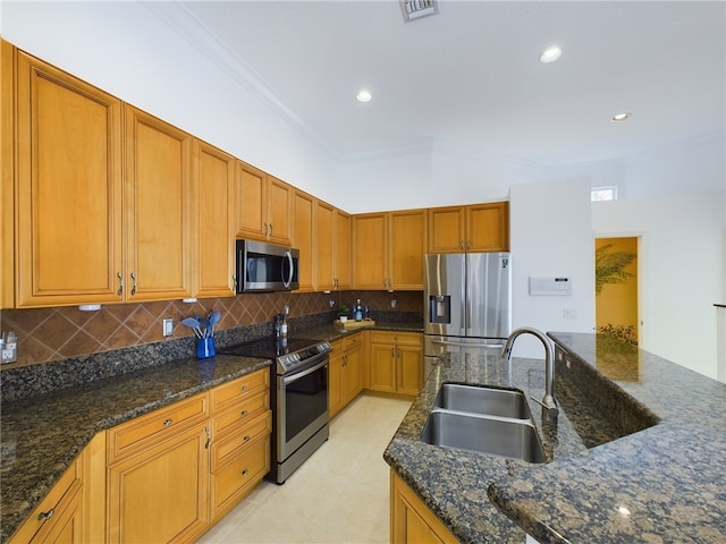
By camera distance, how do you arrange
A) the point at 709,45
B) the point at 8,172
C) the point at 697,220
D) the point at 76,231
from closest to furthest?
the point at 8,172 → the point at 76,231 → the point at 709,45 → the point at 697,220

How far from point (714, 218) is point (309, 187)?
5.07 m

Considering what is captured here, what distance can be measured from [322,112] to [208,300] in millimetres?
2271

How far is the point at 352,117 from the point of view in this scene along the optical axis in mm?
3377

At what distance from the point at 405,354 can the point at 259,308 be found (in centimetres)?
178

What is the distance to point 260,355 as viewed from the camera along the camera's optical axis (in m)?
2.24

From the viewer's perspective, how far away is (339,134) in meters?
3.76

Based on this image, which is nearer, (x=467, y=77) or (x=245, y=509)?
(x=245, y=509)

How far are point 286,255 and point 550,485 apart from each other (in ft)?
7.74

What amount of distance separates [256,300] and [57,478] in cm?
203

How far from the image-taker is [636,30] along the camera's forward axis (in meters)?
2.17

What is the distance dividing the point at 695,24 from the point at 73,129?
12.6 feet

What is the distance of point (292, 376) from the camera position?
2234 millimetres

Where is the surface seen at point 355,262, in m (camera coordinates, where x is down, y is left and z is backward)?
(-0.13, 0.10, -4.10)

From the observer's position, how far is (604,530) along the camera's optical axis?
422mm

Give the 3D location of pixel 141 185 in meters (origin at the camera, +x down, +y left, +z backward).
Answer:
(-0.46, 1.18, -1.62)

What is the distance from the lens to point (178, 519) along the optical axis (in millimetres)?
1536

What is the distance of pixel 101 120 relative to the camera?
57.1 inches

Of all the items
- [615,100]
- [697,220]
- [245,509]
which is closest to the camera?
[245,509]

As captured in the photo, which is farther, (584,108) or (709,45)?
(584,108)

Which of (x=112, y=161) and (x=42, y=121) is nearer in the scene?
(x=42, y=121)

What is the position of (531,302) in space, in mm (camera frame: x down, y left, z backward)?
(327, -1831, -3320)

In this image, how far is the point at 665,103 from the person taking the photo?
10.2ft
